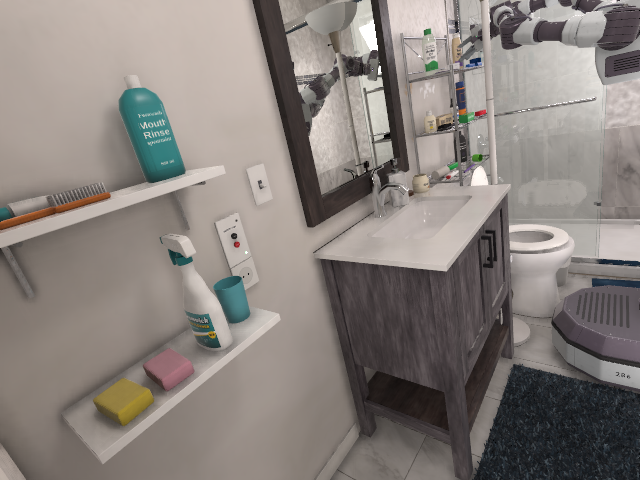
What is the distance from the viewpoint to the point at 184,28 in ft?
2.865

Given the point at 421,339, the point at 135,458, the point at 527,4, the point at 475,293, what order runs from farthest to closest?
1. the point at 527,4
2. the point at 475,293
3. the point at 421,339
4. the point at 135,458

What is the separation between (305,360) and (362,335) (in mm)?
233

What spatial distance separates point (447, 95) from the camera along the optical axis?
2.231m

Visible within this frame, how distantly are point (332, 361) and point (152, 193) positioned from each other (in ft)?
3.303

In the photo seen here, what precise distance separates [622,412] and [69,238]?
1.971m

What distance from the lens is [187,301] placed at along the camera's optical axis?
77.5 cm

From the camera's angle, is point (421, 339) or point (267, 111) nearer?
point (267, 111)

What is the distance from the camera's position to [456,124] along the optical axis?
1680 millimetres

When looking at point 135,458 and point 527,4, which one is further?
point 527,4

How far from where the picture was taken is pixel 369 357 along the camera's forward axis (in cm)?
136.5

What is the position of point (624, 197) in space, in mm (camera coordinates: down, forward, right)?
(-326, 2722, 2337)

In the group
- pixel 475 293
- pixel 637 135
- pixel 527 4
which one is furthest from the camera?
pixel 637 135

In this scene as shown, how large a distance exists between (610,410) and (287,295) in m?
1.397

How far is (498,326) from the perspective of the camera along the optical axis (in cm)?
175.6

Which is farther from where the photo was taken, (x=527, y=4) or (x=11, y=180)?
(x=527, y=4)

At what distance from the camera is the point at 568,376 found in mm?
1634

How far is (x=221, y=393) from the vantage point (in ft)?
3.307

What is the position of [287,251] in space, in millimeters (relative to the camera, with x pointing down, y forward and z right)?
(39, 1188, -109)

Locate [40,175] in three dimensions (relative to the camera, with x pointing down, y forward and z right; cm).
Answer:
(-12.1, 66.7, -52.6)

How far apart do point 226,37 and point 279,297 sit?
778 millimetres

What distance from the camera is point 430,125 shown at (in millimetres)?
1786

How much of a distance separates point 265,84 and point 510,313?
4.971 ft
